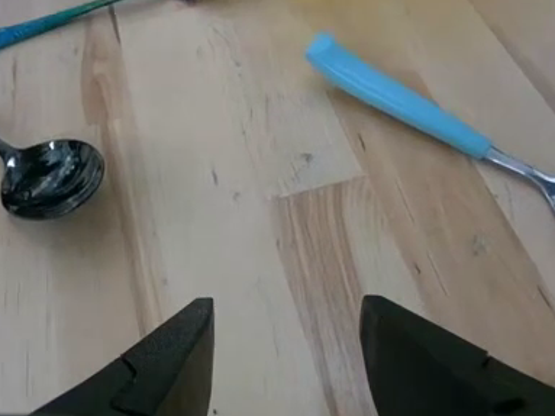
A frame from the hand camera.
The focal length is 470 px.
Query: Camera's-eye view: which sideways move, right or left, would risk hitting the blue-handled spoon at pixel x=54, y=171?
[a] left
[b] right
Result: a
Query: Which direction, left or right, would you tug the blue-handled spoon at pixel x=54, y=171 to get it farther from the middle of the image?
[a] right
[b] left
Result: b
